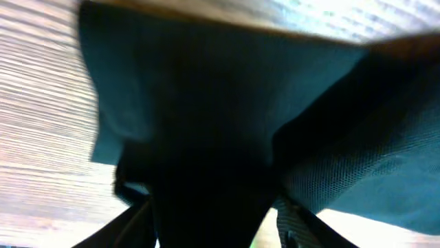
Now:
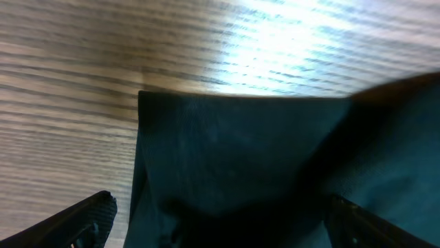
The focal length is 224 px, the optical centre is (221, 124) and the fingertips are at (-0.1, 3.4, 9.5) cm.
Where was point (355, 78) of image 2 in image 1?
[383, 19]
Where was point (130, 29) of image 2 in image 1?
out of view
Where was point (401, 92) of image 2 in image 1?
[433, 49]
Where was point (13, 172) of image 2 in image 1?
out of view
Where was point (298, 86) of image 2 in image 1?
[304, 18]
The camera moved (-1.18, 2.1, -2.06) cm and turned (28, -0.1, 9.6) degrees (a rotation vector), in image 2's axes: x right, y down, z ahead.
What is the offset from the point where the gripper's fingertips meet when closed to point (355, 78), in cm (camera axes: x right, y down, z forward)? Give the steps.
Same point in image 1: (383, 19)
Lens distortion: small
With the camera's turn undone = (383, 19) rotated by (-28, 0.1, -9.6) degrees = (356, 113)
Disparity in y = 113 − 78 = 35 px
Pixels from centre = 113 − 124 = -11 px
Depth = (focal length × move down − pixels from centre × move ahead) / disparity = (224 × 2.1 − (-11) × (-2.06)) / 35 = (470.4 − 22.66) / 35 = 447.74 / 35 = 12.8 cm
Right of the camera = (x − centre x) × depth / focal length = (355 − 221) × 12.8 / 224 = 7.7 cm
Down from the camera = (y − centre y) × depth / focal length = (78 − 124) × 12.8 / 224 = -2.6 cm
Offset = (right, down, depth) − fingertips = (7.7, -2.6, 12.8) − (-0.1, 3.4, 9.5) = (7.8, -6.0, 3.3) cm
Is that point where the fingertips would close? no
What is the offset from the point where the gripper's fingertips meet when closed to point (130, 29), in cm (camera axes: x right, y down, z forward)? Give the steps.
Same point in image 1: out of view, so can't triangulate
Depth by eye ≈ 11.4 cm
Right of the camera = (x − centre x) × depth / focal length = (130 − 221) × 11.4 / 224 = -4.6 cm
Down from the camera = (y − centre y) × depth / focal length = (29 − 124) × 11.4 / 224 = -4.8 cm
Offset = (right, down, depth) − fingertips = (-4.6, -4.8, 11.4) − (-0.1, 3.4, 9.5) = (-4.5, -8.2, 1.9) cm
Is that point where the fingertips would close? no
